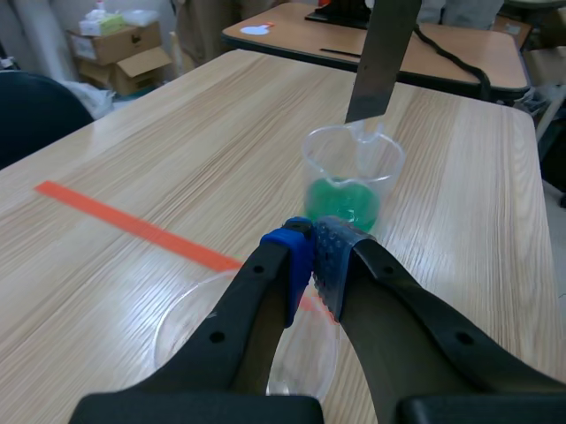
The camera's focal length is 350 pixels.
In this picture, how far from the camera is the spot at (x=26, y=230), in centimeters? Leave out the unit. 34.0
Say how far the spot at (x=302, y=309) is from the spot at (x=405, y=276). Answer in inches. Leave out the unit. 8.7
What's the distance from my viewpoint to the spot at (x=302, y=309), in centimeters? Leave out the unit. 28.9
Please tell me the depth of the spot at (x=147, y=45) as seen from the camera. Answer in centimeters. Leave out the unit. 220.8
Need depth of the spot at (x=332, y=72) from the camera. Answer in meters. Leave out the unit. 0.688
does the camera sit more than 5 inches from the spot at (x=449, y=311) no
